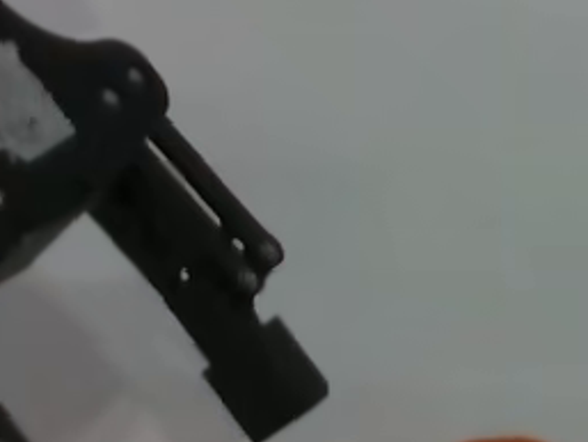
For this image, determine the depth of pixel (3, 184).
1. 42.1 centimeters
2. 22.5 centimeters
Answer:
2
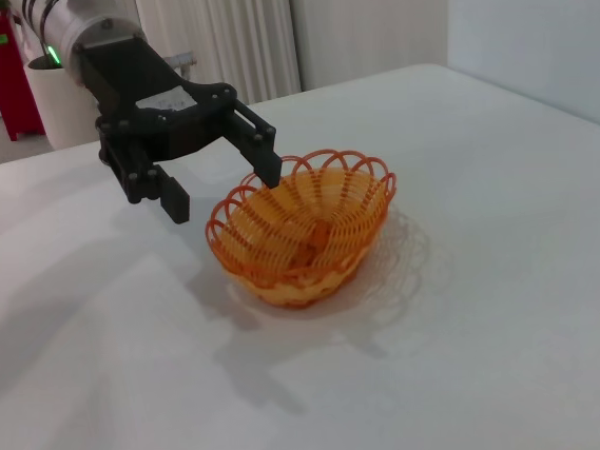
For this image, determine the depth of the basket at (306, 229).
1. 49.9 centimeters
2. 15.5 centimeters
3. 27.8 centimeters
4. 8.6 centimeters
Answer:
1
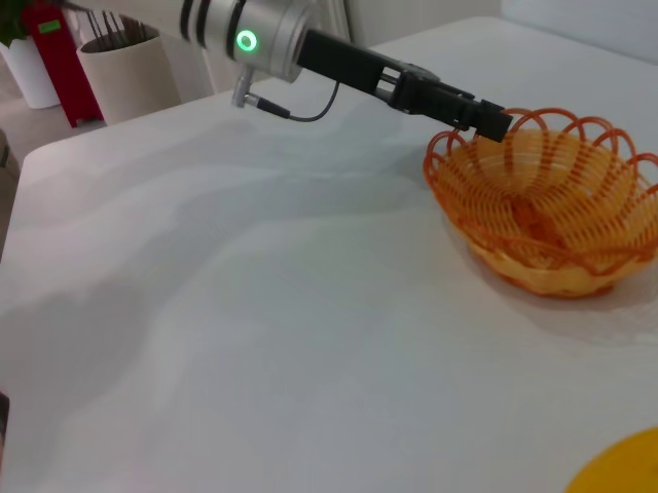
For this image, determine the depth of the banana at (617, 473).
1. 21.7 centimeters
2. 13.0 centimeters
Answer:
1
